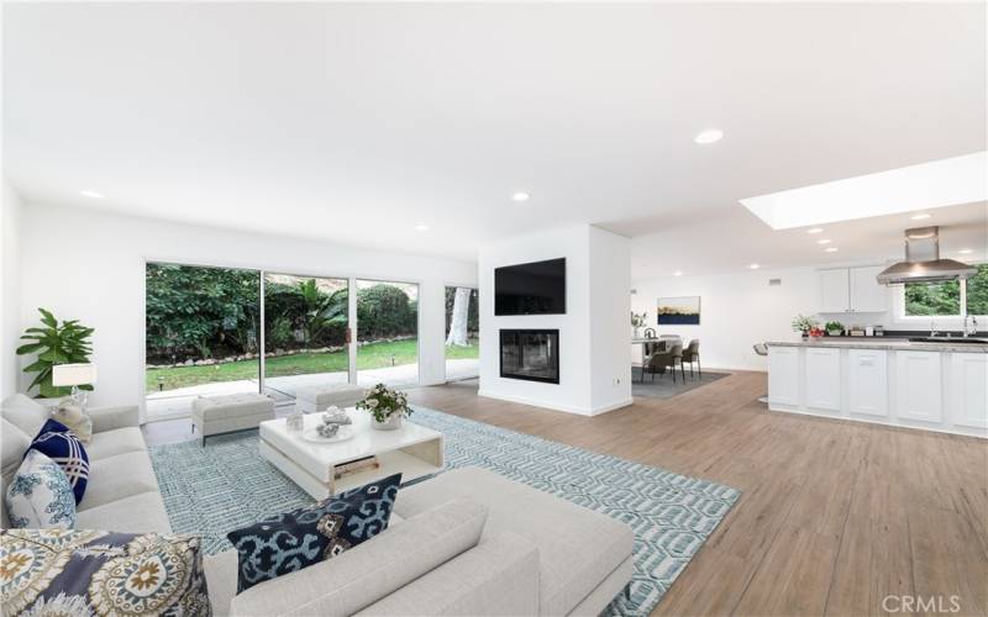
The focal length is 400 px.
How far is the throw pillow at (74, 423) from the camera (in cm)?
272.3
